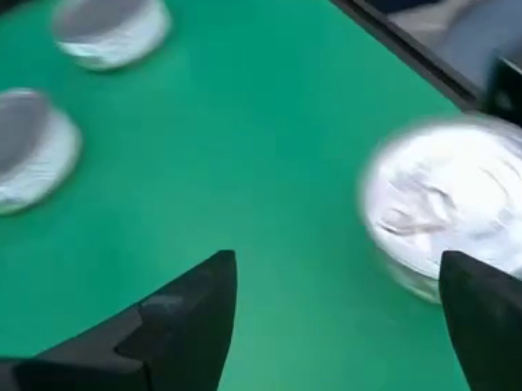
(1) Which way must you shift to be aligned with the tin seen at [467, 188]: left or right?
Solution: The tin seen at [467, 188] is positioned to the gripper's right.
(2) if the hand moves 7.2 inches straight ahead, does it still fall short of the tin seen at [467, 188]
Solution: no
